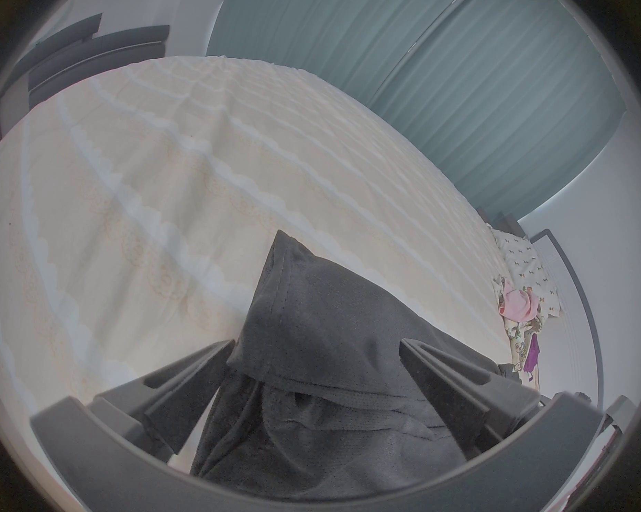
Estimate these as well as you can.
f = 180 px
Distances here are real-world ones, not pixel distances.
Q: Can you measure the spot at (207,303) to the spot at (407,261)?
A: I'd say 202 mm.
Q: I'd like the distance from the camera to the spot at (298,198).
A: The camera is 158 mm from the spot at (298,198).
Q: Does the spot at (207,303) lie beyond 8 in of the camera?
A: No
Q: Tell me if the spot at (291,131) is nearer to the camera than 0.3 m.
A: Yes
